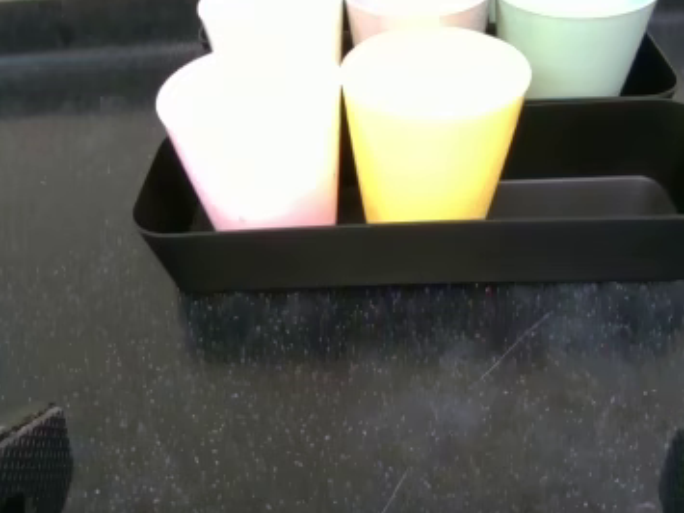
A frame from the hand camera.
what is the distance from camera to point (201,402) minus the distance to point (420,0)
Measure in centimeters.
-9.7 cm

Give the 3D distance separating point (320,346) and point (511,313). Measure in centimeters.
8.5 cm

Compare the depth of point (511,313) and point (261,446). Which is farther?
point (511,313)

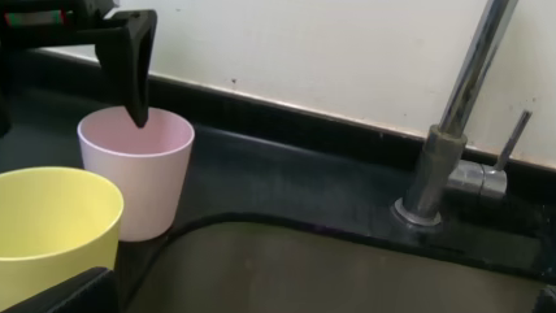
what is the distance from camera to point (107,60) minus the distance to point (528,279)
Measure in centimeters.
-8.9 cm

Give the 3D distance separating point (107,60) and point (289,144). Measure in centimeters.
26.0 cm

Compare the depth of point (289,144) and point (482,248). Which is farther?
point (289,144)

